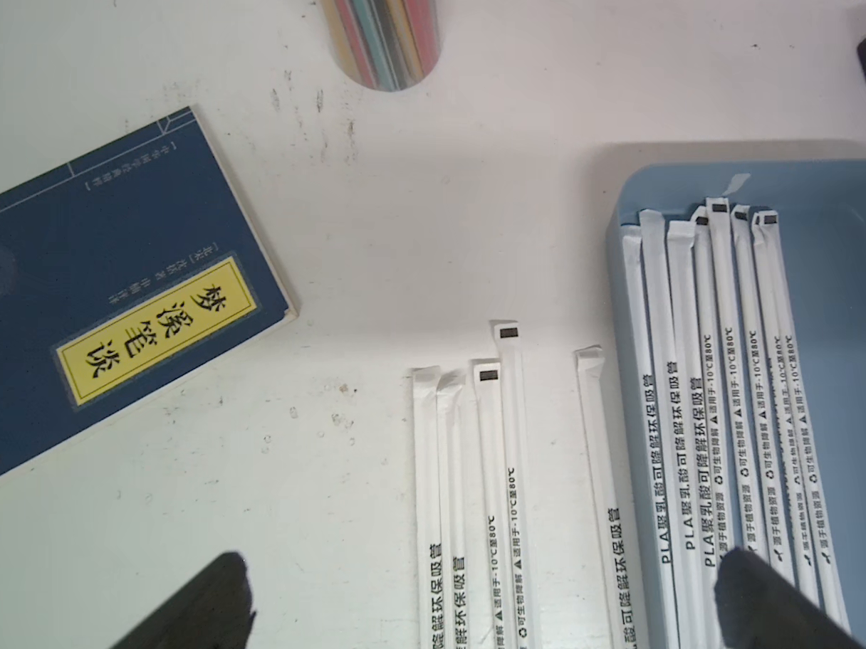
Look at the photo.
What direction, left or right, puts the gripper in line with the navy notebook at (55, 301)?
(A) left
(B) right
(A)
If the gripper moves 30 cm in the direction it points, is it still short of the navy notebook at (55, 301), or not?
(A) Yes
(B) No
(B)
